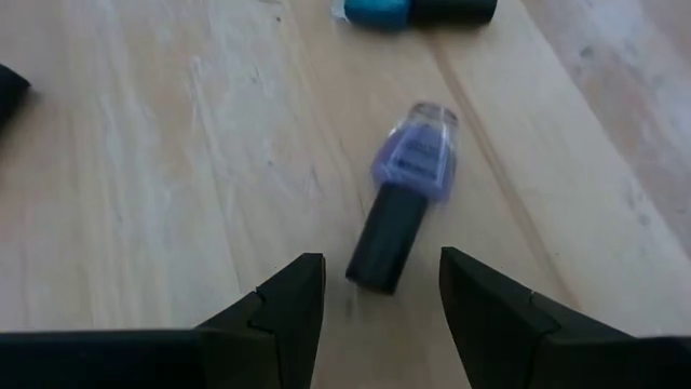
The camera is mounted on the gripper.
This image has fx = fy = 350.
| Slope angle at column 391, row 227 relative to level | 17° |
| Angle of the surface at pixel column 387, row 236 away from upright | 74° |
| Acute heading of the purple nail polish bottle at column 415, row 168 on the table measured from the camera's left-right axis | 62° |
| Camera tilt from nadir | 20° |
